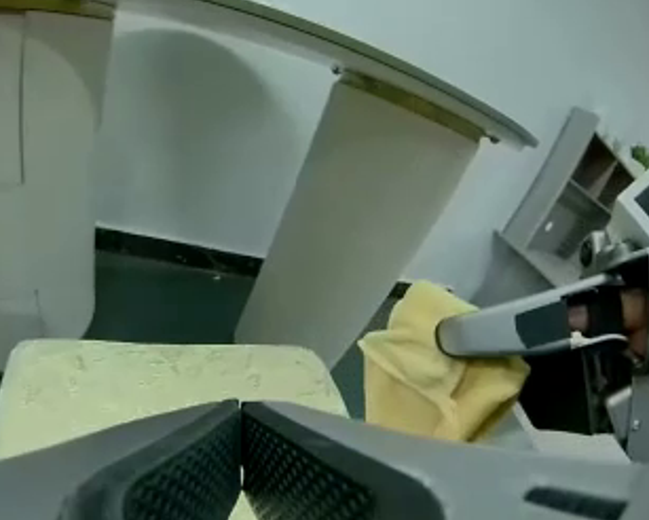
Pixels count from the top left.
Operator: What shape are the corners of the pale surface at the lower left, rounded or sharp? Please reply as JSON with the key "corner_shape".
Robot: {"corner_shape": "rounded"}
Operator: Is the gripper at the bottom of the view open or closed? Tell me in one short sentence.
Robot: The gripper is closed.
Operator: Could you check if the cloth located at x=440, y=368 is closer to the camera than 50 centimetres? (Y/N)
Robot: Y.
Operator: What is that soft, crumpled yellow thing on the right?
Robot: A yellow cloth
